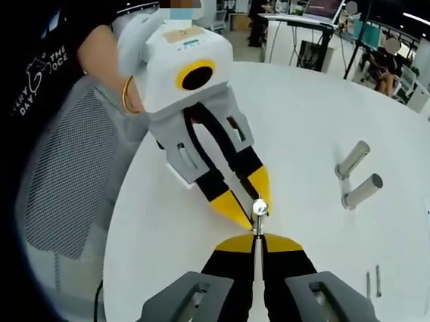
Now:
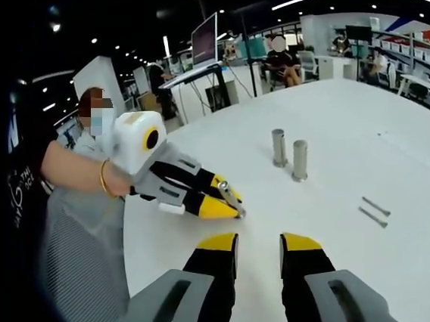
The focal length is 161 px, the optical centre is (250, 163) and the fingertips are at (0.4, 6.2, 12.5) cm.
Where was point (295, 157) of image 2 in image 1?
[363, 185]
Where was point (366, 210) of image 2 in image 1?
[370, 280]
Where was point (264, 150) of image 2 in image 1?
[335, 149]
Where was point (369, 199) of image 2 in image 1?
[379, 271]
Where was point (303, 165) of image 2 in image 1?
[363, 198]
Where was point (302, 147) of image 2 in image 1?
[376, 184]
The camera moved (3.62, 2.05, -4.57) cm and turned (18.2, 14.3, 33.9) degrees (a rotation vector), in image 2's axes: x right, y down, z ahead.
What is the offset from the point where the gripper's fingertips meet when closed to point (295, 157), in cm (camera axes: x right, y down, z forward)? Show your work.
In image 1: (363, 185)
Lens distortion: too large to triangulate
Depth by eye ≈ 22.0 cm
Right of the camera ≈ 6.3 cm
Down from the camera ≈ -0.9 cm
From the fingertips = (right, down, depth) − fingertips = (6.3, -0.9, 22.0) − (0.4, 6.2, 12.5) = (5.9, -7.1, 9.5) cm
Is that point where the fingertips would close? no
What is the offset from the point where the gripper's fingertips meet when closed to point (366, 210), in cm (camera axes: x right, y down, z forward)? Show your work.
In image 1: (370, 280)
Lens distortion: large, but it mostly cancels out here
Without the rotation = (370, 280) rotated by (-18.2, -14.3, -33.9) degrees = (392, 253)
Parallax in y = 253 − 210 = 43 px
Pixels from centre = 253 − 163 = 90 px
Depth = (focal length × move down − pixels from centre × move ahead) ÷ parallax = (161 × 2.05 − 90 × (-4.57)) ÷ 43 = (330.05 − (-411.3)) ÷ 43 = 741.35 ÷ 43 = 17.2 cm
Right of the camera ≈ 15.7 cm
Down from the camera ≈ 6.4 cm
From the fingertips = (right, down, depth) − fingertips = (15.7, 6.4, 17.2) − (0.4, 6.2, 12.5) = (15.3, 0.2, 4.7) cm
Is that point where the fingertips would close? no
